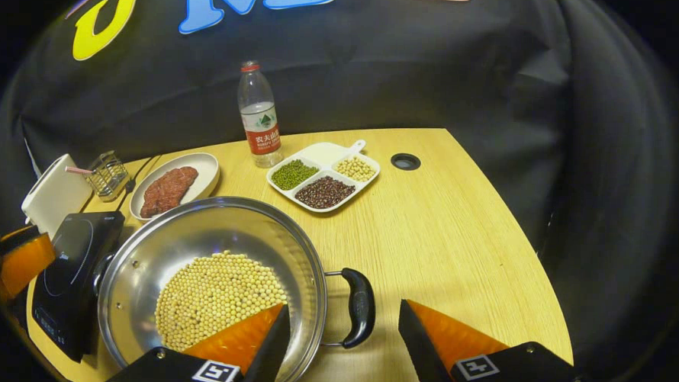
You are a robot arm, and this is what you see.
I want to know how far the wide steel pot at (191, 233) is from the camera.
a: 15.3 inches
b: 7.3 inches
c: 10.5 inches
c
I need the actual distance from pixel (290, 66) to the wide steel pot at (191, 233), not the on-screen one.
a: 15.8 inches
b: 29.2 inches
a
Guess how far pixel (432, 240) is from the lens.
a: 15.9 inches
b: 11.3 inches
b
How much distance separates the camera from pixel (201, 151)?
a: 14.7 inches
b: 21.3 inches
b
Do you think pixel (290, 66) or pixel (152, 267) is closer to the camera?
a: pixel (290, 66)
b: pixel (152, 267)
b
How far do you reckon pixel (432, 240) is from pixel (167, 178)?
a: 18.8 inches
b: 36.9 inches
a
Figure out whether pixel (167, 178) or pixel (130, 249) is nearer the camera.
a: pixel (167, 178)
b: pixel (130, 249)
b
